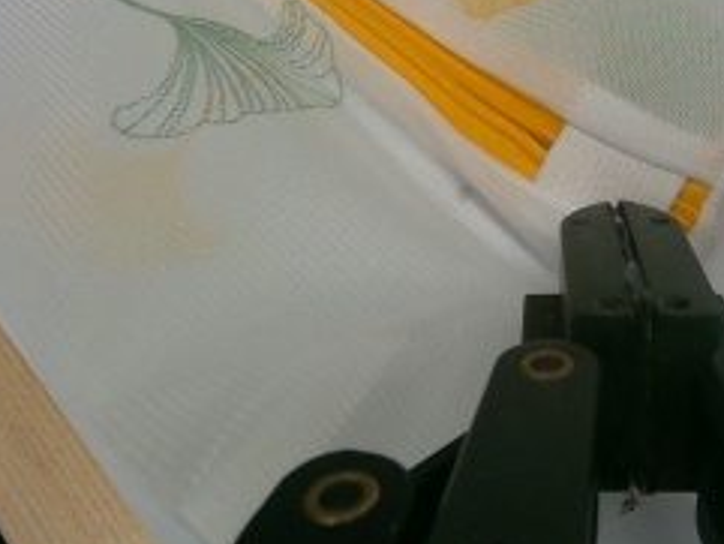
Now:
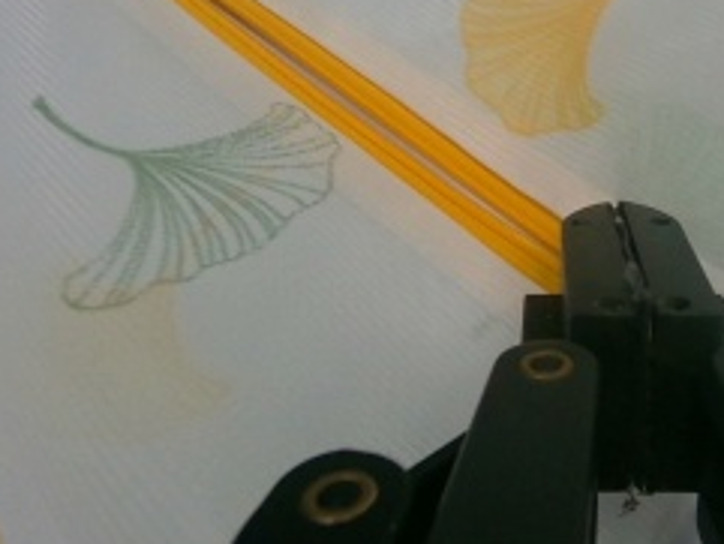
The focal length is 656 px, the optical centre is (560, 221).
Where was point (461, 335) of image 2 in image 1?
[433, 203]
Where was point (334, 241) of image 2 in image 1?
[318, 128]
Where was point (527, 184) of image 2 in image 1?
[493, 68]
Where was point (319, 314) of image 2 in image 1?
[305, 192]
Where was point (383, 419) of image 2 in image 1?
[363, 279]
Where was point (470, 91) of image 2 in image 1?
out of view
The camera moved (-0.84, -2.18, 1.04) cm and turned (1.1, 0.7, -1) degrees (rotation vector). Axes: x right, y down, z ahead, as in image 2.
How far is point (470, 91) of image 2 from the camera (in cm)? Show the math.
Same point in image 1: out of view, so can't triangulate
Depth ≈ 11.9 cm
